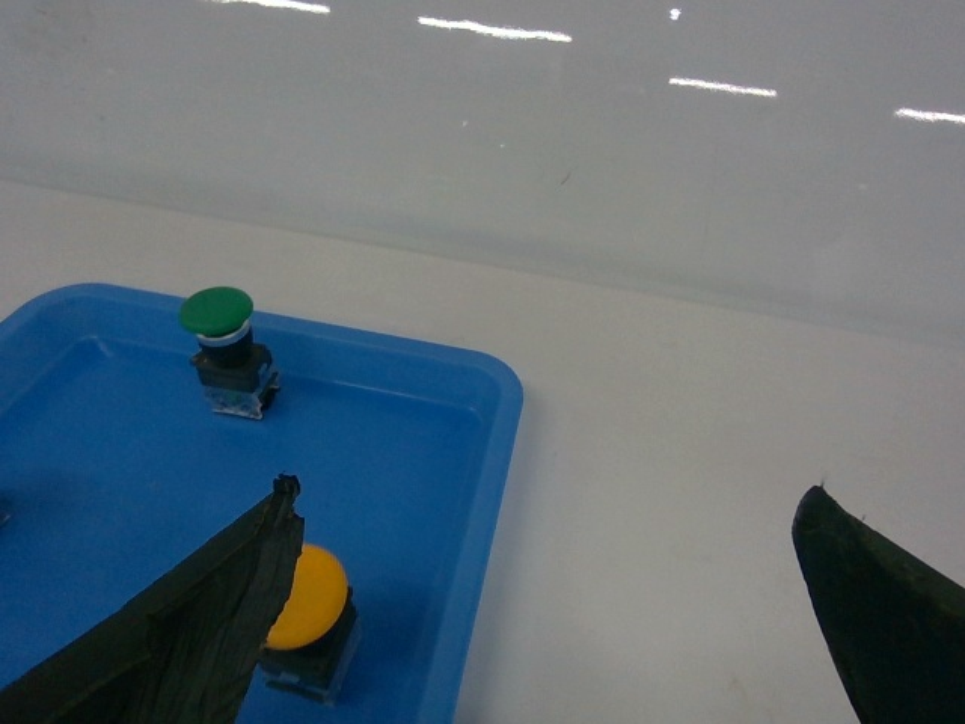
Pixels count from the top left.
(1) Distance from the end of the fingers to the yellow button at (320, 587), please.
Solution: ~14.4 centimetres.
(2) Tell me the distance between the camera and the green button at (213, 312).
Solution: ~31.6 centimetres.
(3) Where's the tray at (122, 474) relative to the claw, left or right?
Solution: Left.
(4) 7.7 centimetres forward along the gripper axis — would that still leave it short of the tray at (122, 474)?
Solution: Yes.
(5) What's the left-right separation from the fingertips to the green button at (213, 312)?
Solution: Left by 15.7 centimetres.
